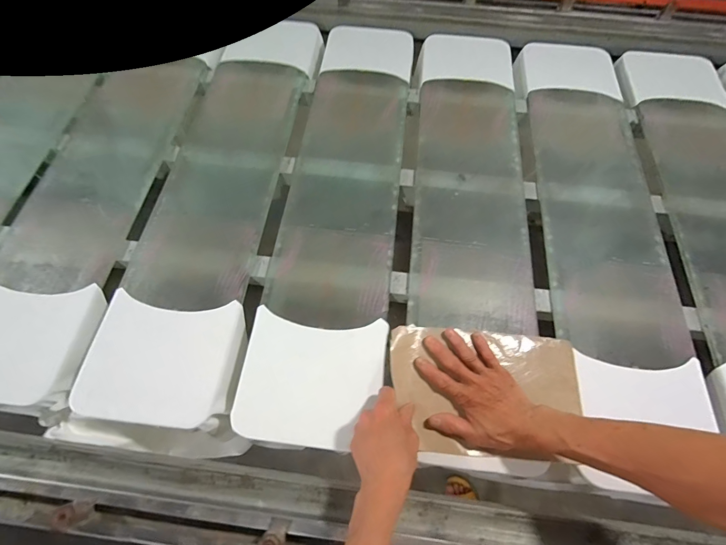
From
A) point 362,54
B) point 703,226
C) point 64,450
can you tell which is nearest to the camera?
point 64,450

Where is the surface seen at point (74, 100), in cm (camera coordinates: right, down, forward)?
(-63.2, -37.7, 74.3)

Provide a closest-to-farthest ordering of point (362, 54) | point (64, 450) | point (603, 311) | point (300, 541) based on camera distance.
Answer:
point (300, 541), point (64, 450), point (603, 311), point (362, 54)

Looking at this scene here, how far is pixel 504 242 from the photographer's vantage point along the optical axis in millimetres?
586

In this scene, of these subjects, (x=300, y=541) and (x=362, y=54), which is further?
(x=362, y=54)

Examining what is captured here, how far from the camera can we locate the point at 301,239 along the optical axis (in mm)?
578

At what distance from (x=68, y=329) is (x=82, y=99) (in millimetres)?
551

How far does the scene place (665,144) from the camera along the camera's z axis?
677mm

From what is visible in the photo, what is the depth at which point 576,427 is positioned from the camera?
1.223ft

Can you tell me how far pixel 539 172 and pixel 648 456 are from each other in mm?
495

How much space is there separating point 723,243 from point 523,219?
343 mm

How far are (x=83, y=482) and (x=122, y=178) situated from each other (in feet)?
1.633

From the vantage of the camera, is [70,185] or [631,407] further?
[70,185]

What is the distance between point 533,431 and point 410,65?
2.653 ft

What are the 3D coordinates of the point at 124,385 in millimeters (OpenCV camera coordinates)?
(-328, 156, 468)

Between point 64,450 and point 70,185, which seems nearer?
point 64,450

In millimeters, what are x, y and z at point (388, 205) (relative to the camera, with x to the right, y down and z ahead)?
(46, -120, 613)

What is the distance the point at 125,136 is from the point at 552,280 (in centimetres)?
84.7

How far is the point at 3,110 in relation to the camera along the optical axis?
71.8 centimetres

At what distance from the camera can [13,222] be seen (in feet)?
1.939

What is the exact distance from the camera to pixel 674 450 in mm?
303

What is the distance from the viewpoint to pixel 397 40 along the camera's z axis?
0.815 meters

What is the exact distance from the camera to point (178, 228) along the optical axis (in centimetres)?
58.1
